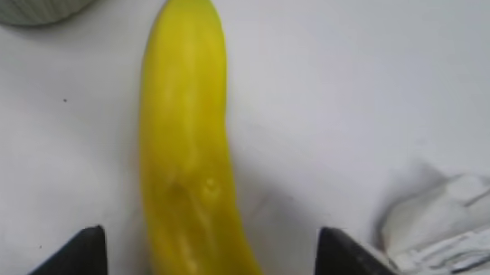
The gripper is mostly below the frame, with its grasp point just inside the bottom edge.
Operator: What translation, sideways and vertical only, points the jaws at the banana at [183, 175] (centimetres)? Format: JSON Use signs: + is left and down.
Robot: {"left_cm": 0.9, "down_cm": -1.2}
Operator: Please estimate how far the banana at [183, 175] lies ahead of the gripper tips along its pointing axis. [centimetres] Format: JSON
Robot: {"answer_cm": 3.4}
